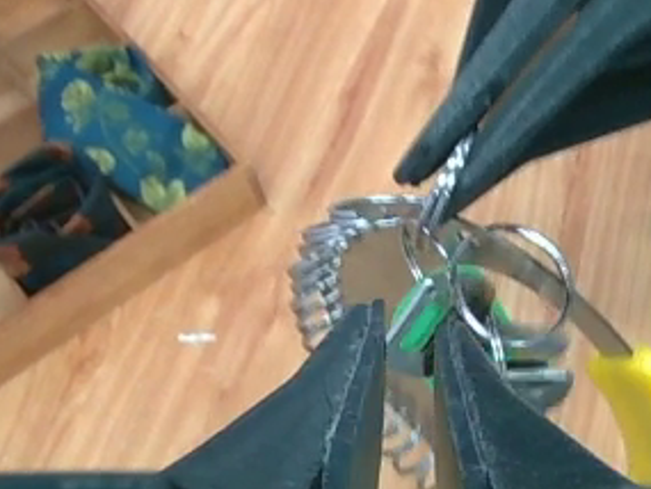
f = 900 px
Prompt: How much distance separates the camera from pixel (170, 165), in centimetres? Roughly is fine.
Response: Close to 66 centimetres.

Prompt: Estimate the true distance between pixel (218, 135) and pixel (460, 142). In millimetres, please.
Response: Around 518 millimetres, point to point.

